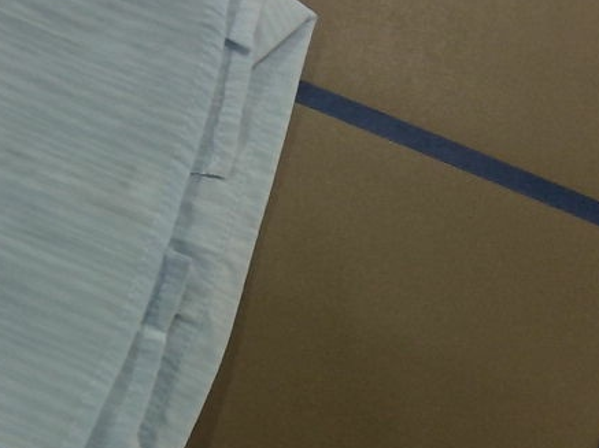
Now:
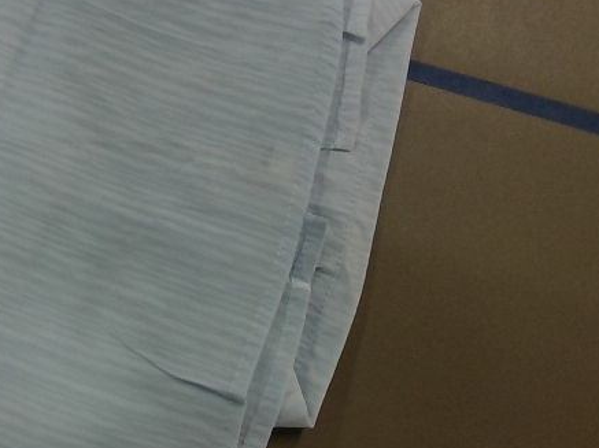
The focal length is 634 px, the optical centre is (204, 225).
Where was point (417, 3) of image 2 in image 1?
[312, 16]
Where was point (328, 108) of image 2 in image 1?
[203, 127]
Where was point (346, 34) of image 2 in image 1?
[228, 42]
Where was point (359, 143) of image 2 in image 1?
[236, 170]
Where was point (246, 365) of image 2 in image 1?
[77, 432]
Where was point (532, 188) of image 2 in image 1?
[422, 236]
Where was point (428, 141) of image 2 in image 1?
[313, 175]
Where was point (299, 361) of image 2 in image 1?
[146, 427]
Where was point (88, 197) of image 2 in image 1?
out of view
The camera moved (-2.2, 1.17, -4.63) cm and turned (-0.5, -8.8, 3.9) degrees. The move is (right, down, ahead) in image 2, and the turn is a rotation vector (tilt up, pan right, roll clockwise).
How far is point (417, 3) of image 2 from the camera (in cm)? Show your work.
Match in image 1: (312, 16)
Lens distortion: small
With the camera's turn undone = (312, 16) rotated by (0.5, 8.8, -3.9) degrees = (401, -9)
Parallax in x = 401 - 417 = -16 px
Pixels from centre = 401 - 204 = 197 px
Depth = (focal length · move right - pixels from centre · move ahead) / parallax = (634 · (-2.2) - 197 · (-4.63)) / (-16) = (-1394.8 - (-912.11)) / (-16) = -482.69 / (-16) = 30.2 cm
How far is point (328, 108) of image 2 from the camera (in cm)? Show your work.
Match in image 1: (203, 127)
Lens distortion: small
With the camera's turn undone = (203, 127) rotated by (0.5, 8.8, -3.9) degrees = (294, 117)
Parallax in x = 294 - 328 = -34 px
Pixels from centre = 294 - 204 = 90 px
Depth = (focal length · move right - pixels from centre · move ahead) / parallax = (634 · (-2.2) - 90 · (-4.63)) / (-34) = (-1394.8 - (-416.7)) / (-34) = -978.1 / (-34) = 28.8 cm
